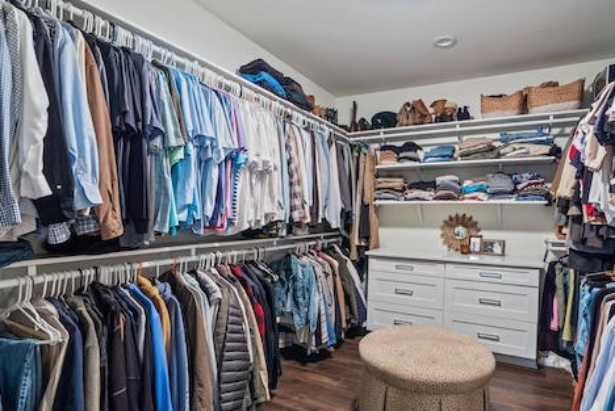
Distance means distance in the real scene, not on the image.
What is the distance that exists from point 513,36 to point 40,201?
9.79 ft

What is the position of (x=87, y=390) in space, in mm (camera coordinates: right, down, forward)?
(-791, 673, 1342)

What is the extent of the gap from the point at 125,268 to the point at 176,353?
0.47 metres

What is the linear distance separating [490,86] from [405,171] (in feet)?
3.86

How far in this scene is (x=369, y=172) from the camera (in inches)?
135

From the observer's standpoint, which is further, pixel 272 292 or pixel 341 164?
pixel 341 164

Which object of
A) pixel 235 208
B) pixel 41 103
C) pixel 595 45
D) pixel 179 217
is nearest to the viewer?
pixel 41 103

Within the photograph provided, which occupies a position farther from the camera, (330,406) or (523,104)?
(523,104)

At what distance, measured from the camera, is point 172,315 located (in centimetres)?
167

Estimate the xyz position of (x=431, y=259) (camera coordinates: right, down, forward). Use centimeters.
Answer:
(108, 45, 282)

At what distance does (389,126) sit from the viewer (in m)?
3.47

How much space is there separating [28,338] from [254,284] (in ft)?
3.43

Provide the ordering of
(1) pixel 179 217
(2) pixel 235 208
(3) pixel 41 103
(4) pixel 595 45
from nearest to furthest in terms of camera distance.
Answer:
(3) pixel 41 103
(1) pixel 179 217
(2) pixel 235 208
(4) pixel 595 45

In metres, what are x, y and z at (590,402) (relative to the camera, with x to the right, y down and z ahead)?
(1.07, 0.74, 1.20)

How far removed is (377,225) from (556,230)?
5.16ft

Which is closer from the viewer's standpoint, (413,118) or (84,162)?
(84,162)

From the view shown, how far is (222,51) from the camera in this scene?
2.49 metres

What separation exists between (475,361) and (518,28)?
2266 mm

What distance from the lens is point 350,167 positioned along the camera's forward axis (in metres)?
3.34

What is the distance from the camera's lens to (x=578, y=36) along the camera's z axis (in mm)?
2317

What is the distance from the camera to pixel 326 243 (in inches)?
129

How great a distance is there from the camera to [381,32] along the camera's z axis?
2.46 m

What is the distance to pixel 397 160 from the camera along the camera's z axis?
3.34 metres
